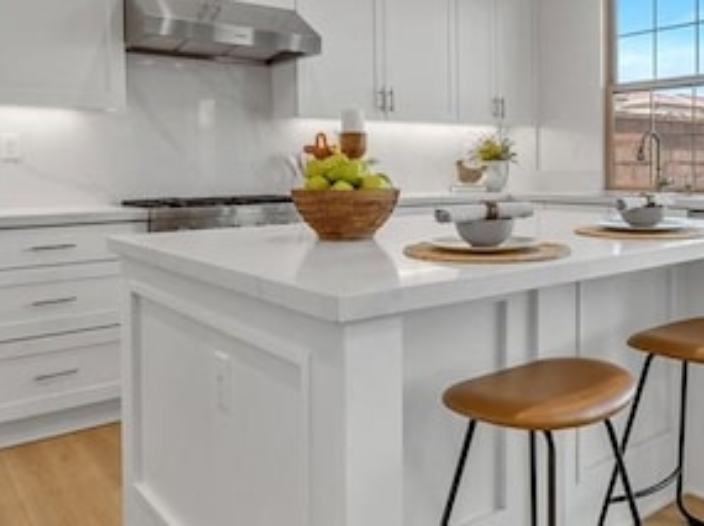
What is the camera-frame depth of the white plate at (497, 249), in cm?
156.9
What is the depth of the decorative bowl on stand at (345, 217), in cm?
165.7
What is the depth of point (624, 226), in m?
1.993
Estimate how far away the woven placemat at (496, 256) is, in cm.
144.1
